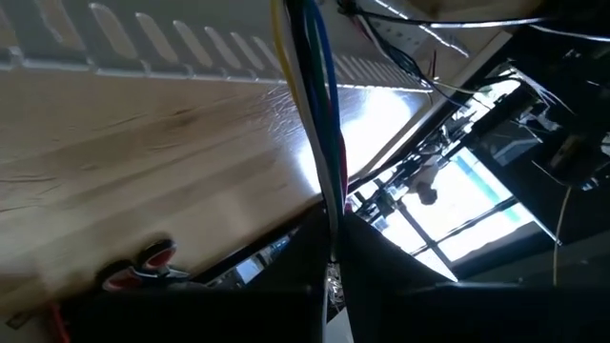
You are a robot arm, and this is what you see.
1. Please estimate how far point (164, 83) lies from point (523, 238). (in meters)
4.521 metres
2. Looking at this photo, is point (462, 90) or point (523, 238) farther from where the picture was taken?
point (523, 238)
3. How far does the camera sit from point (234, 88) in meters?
0.195 metres
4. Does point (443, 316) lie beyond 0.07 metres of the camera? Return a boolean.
false
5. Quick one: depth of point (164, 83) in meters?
0.156 metres
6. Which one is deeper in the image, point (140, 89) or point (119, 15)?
point (140, 89)
